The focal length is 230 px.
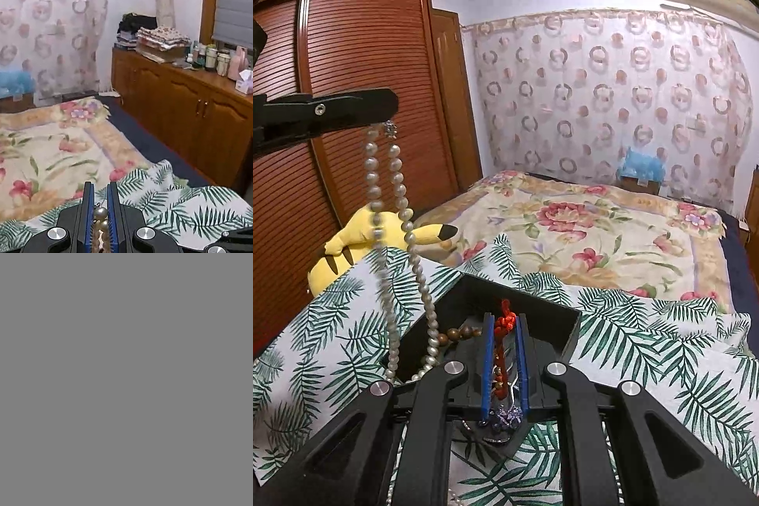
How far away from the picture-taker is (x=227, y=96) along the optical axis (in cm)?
127.1

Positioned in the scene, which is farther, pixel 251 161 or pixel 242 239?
pixel 251 161

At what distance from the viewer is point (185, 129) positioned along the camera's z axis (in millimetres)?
1612

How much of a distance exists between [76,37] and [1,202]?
161.7 centimetres

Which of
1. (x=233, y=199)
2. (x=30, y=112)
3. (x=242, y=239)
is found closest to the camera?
(x=242, y=239)

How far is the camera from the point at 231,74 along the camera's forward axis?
1468 millimetres

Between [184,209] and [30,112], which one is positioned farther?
[30,112]

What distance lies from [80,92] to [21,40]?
2.403 feet

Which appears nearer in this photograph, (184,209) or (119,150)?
(184,209)

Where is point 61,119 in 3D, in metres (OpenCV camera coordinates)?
(-0.364, -0.043, 1.258)

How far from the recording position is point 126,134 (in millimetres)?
1190

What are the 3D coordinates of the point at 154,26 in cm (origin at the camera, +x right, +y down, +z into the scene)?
(27.5, -92.1, 197.1)

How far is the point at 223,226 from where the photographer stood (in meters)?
0.370

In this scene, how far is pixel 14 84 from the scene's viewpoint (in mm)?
1713

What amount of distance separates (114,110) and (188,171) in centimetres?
63.5

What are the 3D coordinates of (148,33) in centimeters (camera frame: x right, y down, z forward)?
(18.3, -74.0, 170.8)

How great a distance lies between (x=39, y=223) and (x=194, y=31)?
186.4cm

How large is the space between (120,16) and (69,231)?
226.5cm

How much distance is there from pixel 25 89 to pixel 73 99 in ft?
1.490

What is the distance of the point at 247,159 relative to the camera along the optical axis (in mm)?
1272

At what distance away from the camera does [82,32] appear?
1900mm

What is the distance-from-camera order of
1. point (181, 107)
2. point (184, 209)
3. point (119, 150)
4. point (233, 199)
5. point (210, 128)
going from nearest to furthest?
point (184, 209)
point (233, 199)
point (119, 150)
point (210, 128)
point (181, 107)

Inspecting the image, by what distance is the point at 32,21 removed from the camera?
1.646 m
